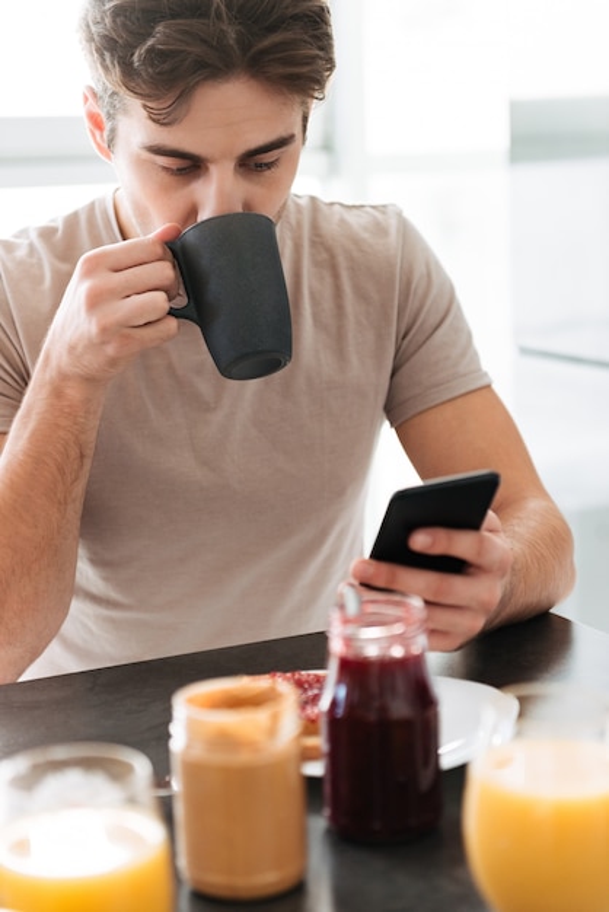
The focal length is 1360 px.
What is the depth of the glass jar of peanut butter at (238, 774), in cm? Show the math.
Endpoints: (233, 677), (249, 900)
Real span ≈ 13.8 cm
Span in the image = √((249 - 233)² + (900 - 677)²) = 224 px
Depth = focal length × real span / span in the image = 1360 × 13.8 / 224 = 83.8 cm
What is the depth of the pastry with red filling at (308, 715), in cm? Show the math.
Endpoints: (283, 672), (317, 760)
Real span ≈ 7.8 cm
Span in the image = √((317 - 283)² + (760 - 672)²) = 94 px
Depth = focal length × real span / span in the image = 1360 × 7.8 / 94 = 112.9 cm
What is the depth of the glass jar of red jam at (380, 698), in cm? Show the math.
Endpoints: (374, 592), (384, 843)
Real span ≈ 16.9 cm
Span in the image = √((384 - 374)² + (843 - 592)²) = 251 px
Depth = focal length × real span / span in the image = 1360 × 16.9 / 251 = 91.6 cm
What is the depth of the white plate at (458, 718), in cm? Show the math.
Endpoints: (303, 774), (517, 702)
Real span ≈ 18.3 cm
Span in the image = √((517 - 303)² + (774 - 702)²) = 226 px
Depth = focal length × real span / span in the image = 1360 × 18.3 / 226 = 110.1 cm
